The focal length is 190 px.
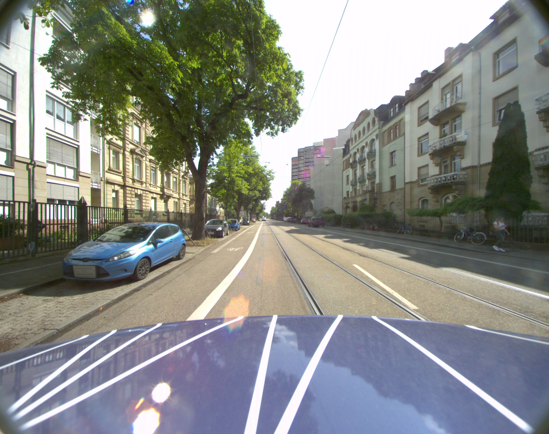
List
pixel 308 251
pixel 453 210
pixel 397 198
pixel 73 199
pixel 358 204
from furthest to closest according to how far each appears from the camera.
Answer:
pixel 358 204 → pixel 397 198 → pixel 73 199 → pixel 453 210 → pixel 308 251

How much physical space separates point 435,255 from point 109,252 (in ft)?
38.7

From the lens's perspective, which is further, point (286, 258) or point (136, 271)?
point (286, 258)

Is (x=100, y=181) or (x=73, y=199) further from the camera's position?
(x=100, y=181)

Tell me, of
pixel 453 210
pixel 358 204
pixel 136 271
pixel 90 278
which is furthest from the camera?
pixel 358 204

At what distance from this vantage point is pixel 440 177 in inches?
712

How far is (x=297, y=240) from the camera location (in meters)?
13.7

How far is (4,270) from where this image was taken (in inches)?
225

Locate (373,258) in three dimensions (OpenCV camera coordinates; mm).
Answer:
(3965, 1574, 7844)

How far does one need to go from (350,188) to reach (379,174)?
11482mm

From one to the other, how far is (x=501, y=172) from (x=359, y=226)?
14.8 m

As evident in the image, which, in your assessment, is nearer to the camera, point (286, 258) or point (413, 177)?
point (286, 258)

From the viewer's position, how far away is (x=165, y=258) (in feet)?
20.9

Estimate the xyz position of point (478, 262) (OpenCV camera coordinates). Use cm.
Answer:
(776, 164, 738)

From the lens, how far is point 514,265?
680cm

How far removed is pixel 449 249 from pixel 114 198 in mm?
26419

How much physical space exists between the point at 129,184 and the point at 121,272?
1969 centimetres

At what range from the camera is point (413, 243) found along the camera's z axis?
12.8 m

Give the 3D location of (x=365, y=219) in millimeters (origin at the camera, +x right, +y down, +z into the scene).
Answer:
(11184, 14, 23966)

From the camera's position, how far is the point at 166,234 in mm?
6747

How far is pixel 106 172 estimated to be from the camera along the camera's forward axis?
17.1 meters

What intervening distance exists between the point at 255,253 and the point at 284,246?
8.37ft

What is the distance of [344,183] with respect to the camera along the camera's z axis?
143 ft
